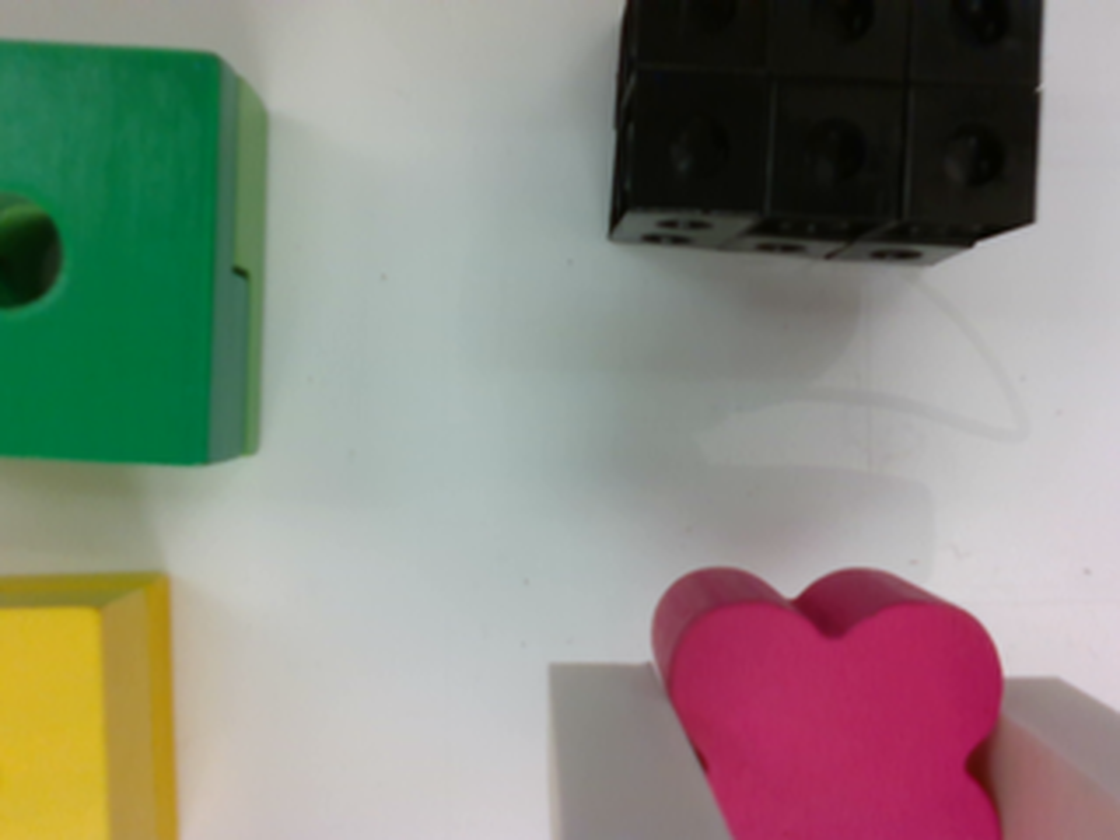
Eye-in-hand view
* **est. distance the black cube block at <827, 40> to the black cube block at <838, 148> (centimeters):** 1.5
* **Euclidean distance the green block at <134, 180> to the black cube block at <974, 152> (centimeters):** 12.1
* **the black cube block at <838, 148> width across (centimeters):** 1.8
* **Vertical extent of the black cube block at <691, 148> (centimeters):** 3.7
